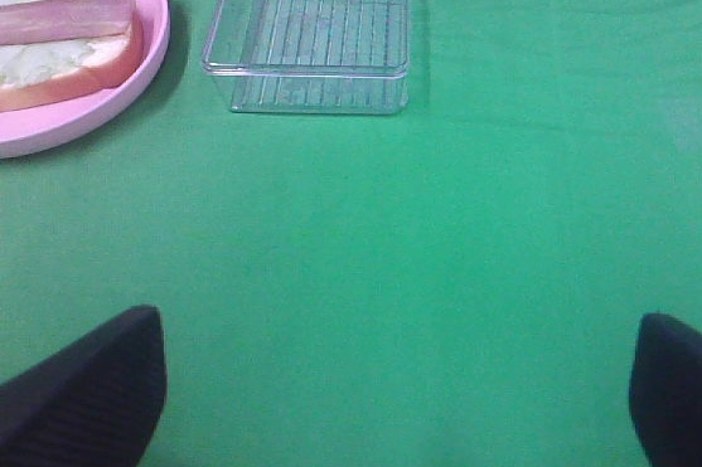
Which way to the plate at column 34, row 129 from the tool tip, left or right?
1) right 2) left
2) left

distance from camera to the plate at column 34, row 129?
1) 0.416 m 2) 0.206 m
1) 0.416 m

